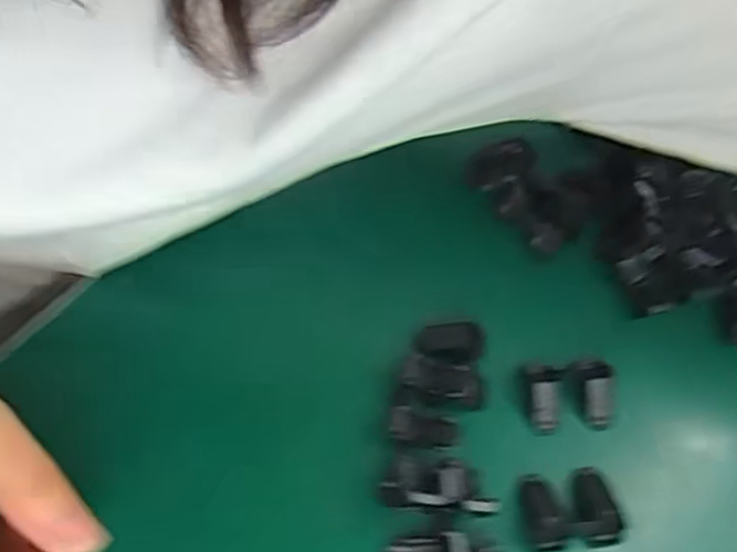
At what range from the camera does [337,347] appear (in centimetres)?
36.5

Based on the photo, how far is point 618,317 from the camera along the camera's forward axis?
361 mm

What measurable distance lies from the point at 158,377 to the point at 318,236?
104 millimetres

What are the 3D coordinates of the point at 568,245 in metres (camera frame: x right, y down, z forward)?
(0.096, -0.015, 0.363)

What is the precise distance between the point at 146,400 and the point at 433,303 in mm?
143

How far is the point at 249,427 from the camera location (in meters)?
0.35

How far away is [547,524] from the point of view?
29.2cm

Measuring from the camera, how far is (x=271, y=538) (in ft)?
1.11

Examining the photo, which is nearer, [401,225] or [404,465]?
[404,465]

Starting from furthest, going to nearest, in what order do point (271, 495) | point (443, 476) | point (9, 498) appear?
1. point (271, 495)
2. point (443, 476)
3. point (9, 498)

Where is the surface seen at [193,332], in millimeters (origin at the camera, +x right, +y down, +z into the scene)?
(-85, 28, 356)

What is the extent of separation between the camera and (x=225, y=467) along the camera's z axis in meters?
0.34

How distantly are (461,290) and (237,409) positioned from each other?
0.399 ft

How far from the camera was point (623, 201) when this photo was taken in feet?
1.19

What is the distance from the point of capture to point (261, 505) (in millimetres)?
343

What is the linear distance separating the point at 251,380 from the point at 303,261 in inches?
2.53

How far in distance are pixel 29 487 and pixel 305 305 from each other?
16.5cm

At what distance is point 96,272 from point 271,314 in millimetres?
87

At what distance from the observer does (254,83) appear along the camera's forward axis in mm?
246

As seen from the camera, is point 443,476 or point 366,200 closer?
point 443,476

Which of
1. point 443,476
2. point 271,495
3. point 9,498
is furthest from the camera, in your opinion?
point 271,495

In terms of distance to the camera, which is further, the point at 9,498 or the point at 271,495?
the point at 271,495

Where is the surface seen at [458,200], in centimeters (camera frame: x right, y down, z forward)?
(4.4, -3.7, 37.0)
